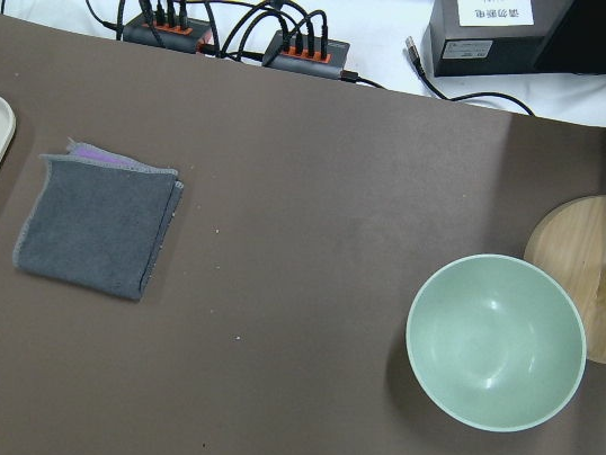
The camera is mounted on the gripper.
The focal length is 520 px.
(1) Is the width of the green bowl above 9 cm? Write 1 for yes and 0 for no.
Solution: 1
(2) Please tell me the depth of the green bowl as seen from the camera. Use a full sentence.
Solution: The green bowl lies at roughly 43.7 cm from the camera.
